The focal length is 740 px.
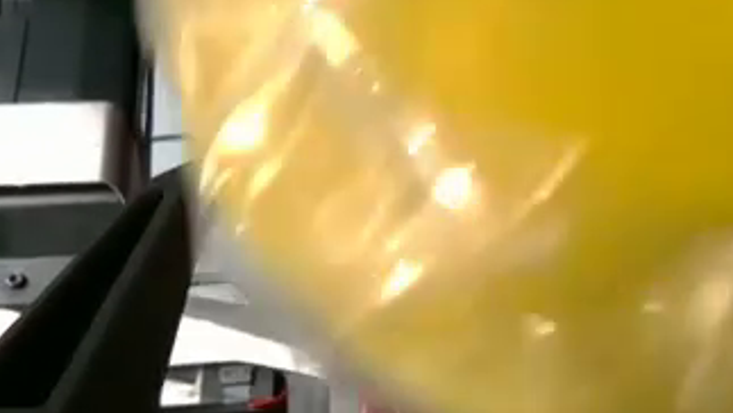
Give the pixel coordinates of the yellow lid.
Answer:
(686, 148)

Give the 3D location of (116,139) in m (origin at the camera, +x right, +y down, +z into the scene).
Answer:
(-0.136, -0.037, 0.418)

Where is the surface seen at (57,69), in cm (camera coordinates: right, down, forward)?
(-17.2, -7.7, 43.1)

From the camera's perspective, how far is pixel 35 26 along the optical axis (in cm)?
44.1

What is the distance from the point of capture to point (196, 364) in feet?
3.285

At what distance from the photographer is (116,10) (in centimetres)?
44.7

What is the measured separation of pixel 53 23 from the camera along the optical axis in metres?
0.441

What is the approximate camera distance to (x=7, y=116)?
0.418 meters

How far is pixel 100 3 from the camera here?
0.448 metres

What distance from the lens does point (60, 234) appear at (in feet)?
1.365

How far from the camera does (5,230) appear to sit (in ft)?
1.361
